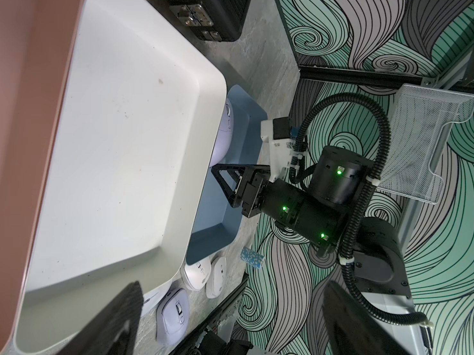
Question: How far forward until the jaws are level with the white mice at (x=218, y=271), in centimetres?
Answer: 28.2 centimetres.

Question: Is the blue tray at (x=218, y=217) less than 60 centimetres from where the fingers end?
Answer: Yep

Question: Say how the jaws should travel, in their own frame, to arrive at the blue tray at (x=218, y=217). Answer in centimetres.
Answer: Shift 3.1 centimetres left, 21.5 centimetres down and 30.8 centimetres forward.

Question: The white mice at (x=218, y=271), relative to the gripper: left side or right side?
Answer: Left for the white mice at (x=218, y=271).

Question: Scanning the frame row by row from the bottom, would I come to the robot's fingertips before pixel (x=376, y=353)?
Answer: Nope.

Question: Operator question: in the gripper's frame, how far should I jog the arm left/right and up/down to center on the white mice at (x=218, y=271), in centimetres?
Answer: Shift 3.3 centimetres left and 34.1 centimetres down.

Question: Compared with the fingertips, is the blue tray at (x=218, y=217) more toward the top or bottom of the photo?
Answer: The blue tray at (x=218, y=217) is nearer the top of the photo than the fingertips.

